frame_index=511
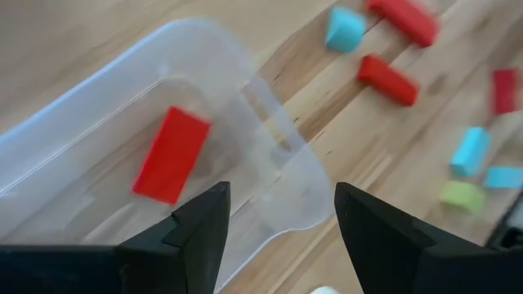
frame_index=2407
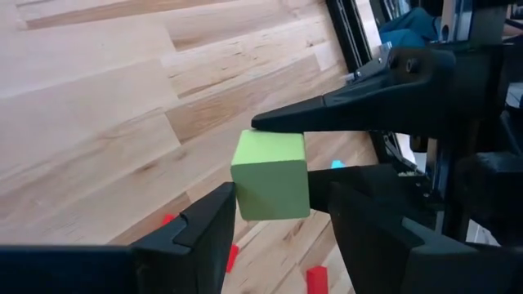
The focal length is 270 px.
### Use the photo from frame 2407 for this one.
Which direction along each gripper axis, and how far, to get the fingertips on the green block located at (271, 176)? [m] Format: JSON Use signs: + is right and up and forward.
{"right_m": -0.007, "up_m": 0.007, "forward_m": 0.004}

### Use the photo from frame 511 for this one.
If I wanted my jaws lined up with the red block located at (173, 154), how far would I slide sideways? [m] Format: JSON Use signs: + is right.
{"right_m": -0.069}

